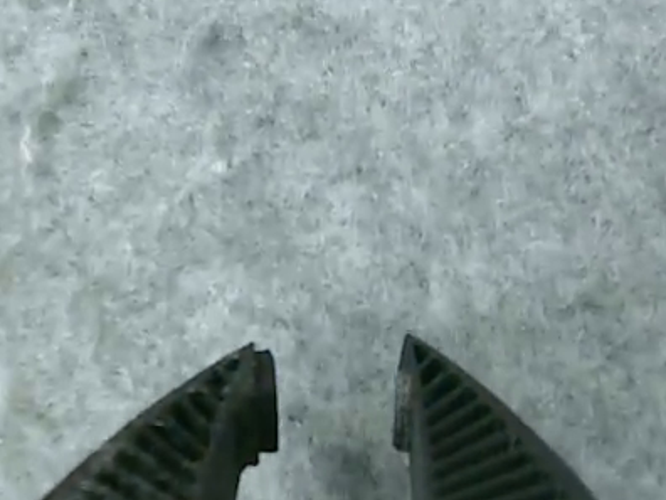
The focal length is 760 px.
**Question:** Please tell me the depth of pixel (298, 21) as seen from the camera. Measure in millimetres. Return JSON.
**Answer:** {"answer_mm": 165}

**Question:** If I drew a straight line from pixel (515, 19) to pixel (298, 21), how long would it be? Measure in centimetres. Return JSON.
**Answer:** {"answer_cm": 5}

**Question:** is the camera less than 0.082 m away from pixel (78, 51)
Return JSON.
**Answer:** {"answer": false}

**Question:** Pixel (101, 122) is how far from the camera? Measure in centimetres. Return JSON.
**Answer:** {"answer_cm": 16}

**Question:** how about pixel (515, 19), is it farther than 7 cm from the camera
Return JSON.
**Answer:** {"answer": true}

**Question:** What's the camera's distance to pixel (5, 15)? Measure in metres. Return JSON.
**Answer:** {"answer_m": 0.17}

